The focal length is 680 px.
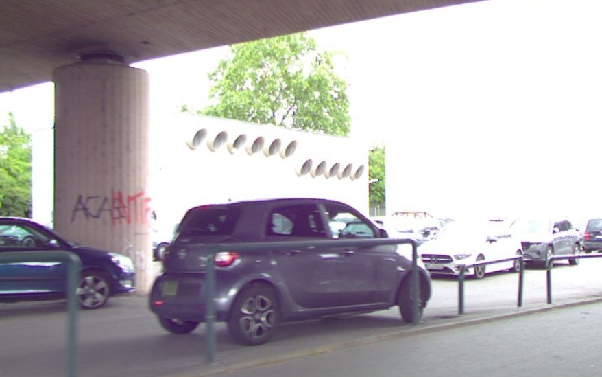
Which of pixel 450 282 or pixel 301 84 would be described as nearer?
pixel 450 282

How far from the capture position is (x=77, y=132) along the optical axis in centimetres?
1306

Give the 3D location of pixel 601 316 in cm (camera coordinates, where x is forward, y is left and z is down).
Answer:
(859, -377, 154)

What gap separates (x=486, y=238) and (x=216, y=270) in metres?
12.8

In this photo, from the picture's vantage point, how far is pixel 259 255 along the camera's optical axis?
7.03 metres

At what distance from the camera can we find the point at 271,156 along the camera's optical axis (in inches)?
1592

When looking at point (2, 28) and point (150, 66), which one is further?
point (150, 66)

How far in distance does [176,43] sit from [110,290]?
526 centimetres

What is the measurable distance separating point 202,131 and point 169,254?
93.3ft

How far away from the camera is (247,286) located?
6954 mm

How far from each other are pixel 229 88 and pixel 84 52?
154 ft

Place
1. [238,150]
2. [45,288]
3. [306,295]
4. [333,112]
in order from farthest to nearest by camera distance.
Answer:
[333,112] > [238,150] > [45,288] > [306,295]

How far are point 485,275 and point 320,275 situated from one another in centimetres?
1154

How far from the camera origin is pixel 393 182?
71808mm

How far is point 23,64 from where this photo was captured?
14.8 meters

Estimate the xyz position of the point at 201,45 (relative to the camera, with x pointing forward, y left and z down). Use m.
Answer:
(14.05, 2.08, -2.84)

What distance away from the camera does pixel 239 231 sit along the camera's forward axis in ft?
23.2

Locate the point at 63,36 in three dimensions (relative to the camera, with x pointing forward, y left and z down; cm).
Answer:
(1317, 463, -283)

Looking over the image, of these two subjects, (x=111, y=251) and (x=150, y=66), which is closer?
(x=111, y=251)

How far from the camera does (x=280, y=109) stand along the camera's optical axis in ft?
194

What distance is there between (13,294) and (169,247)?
3903 millimetres

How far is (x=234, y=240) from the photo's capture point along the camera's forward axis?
630cm

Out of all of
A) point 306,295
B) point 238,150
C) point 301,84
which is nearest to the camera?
point 306,295
